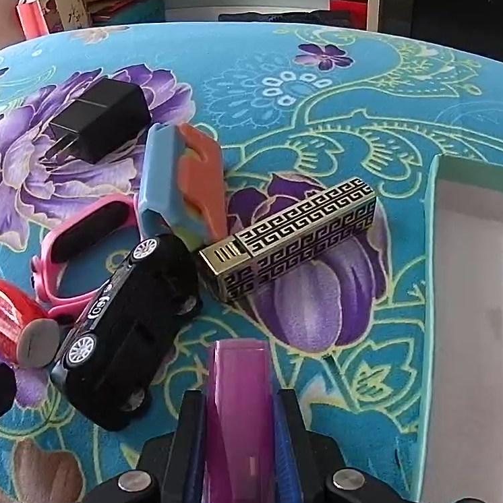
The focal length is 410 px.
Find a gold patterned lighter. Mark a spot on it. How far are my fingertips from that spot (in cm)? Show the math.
Where the fingertips would meet: at (237, 410), depth ≈ 12.9 cm
Gold patterned lighter: at (290, 245), depth ≈ 15.8 cm
Forward = object depth - fingertip depth = 15.8 - 12.9 = 2.9 cm
Right of the fingertips ≈ 2.1 cm
Down from the fingertips ≈ -5.6 cm
Straight-line distance = √(forward² + right² + down²) = √(2.9² + 2.1² + (-5.6)²) = 6.6 cm
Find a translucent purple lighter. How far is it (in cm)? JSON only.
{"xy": [238, 440], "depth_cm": 11.0}
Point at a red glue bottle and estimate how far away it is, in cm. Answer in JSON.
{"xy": [4, 315], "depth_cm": 14.0}
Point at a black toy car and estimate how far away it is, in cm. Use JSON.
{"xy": [129, 336], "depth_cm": 13.0}
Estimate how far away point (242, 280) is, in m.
0.158
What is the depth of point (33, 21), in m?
1.004
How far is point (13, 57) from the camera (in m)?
0.371
